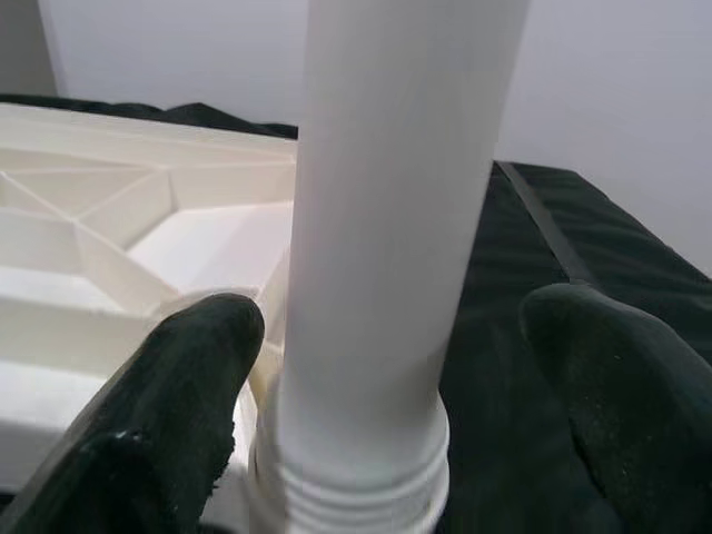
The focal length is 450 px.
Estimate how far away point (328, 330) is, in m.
0.086
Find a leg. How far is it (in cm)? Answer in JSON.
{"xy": [384, 224], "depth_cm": 7.4}
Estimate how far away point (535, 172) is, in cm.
54.4
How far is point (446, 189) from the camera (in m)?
0.077
